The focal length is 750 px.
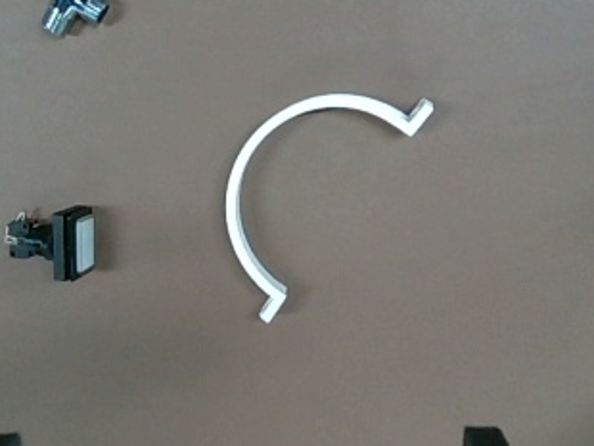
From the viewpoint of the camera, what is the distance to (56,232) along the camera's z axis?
1.758ft

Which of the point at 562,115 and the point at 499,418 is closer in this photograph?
the point at 562,115

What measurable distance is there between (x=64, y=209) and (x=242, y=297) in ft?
0.493

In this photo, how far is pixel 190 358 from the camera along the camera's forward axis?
58.3cm

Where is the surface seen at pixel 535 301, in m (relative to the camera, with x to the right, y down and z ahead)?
(0.179, 0.058, 0.565)

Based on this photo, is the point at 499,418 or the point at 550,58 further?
the point at 499,418

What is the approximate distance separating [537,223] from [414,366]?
143 mm

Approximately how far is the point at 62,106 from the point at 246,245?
0.561 feet

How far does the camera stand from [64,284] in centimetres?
57.3

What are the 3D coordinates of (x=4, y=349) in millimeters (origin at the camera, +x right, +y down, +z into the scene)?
(-228, 98, 586)

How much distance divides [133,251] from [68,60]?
0.150 metres

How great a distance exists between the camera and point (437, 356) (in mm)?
577

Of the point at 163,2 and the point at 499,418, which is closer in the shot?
the point at 163,2

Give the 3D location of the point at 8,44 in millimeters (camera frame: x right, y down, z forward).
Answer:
(-212, -131, 534)

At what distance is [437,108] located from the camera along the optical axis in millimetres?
535

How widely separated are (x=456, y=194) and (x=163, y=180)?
0.713ft

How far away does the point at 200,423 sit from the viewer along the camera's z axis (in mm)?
594

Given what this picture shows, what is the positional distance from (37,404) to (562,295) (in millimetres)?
415

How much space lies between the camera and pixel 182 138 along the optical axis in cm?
54.5

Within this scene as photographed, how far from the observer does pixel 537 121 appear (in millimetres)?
535

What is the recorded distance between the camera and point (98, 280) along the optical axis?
0.571m
